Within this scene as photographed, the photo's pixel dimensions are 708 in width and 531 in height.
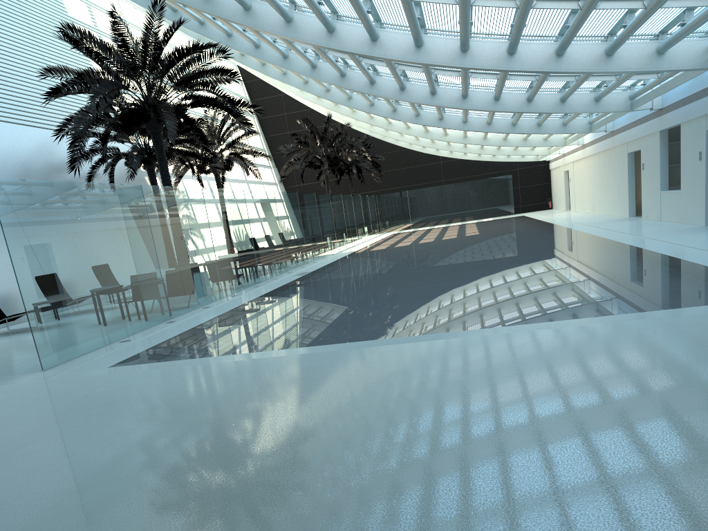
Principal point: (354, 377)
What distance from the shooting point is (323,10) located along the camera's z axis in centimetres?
1171

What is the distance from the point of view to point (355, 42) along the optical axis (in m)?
12.8

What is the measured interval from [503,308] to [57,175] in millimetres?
17272

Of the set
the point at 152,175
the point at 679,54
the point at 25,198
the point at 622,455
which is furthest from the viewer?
the point at 152,175

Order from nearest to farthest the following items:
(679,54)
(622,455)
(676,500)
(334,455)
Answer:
1. (676,500)
2. (622,455)
3. (334,455)
4. (679,54)

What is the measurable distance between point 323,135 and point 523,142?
10081 millimetres

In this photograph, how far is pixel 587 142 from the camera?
92.1ft

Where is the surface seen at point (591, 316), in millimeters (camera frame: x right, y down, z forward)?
(2815, -727, 7146)

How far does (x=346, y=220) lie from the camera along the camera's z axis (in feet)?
101

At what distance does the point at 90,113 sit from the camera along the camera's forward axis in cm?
1344

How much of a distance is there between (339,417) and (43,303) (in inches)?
239

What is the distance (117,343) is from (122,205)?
2649 millimetres

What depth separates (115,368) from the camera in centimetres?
826

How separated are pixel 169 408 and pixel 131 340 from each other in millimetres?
5094

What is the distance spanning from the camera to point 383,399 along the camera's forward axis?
16.4ft

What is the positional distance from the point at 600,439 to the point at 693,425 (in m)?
0.56

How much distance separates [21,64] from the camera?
64.9 feet

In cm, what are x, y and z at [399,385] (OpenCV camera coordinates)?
(40, 7, 534)

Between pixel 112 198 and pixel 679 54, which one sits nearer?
pixel 112 198

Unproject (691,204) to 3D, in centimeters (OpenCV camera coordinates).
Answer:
(890, -458, 1593)

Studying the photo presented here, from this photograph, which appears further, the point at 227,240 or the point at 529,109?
the point at 529,109

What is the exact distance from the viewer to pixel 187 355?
27.6 ft

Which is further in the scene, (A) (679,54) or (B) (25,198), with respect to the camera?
(A) (679,54)
